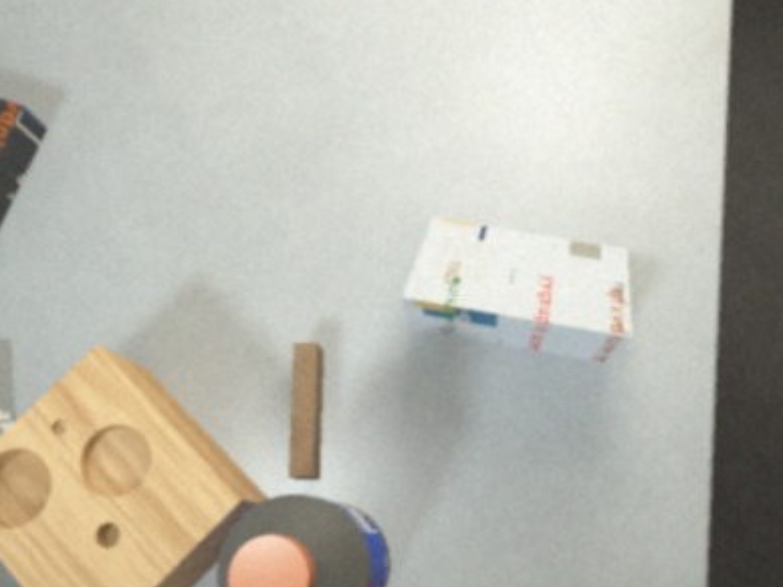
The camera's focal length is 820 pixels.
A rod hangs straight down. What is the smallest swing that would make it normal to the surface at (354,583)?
around 56 degrees

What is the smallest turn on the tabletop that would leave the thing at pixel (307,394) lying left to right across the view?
around 89 degrees

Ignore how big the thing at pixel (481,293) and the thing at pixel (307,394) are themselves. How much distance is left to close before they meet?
around 5 cm

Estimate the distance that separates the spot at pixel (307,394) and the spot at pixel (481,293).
around 11 cm

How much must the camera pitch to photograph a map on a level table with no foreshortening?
around 17 degrees

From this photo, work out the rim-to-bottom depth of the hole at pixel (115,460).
around 1 cm

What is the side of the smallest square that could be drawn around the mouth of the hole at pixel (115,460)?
around 3 cm

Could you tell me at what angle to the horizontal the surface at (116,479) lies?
around 0 degrees

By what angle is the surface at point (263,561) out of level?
around 0 degrees

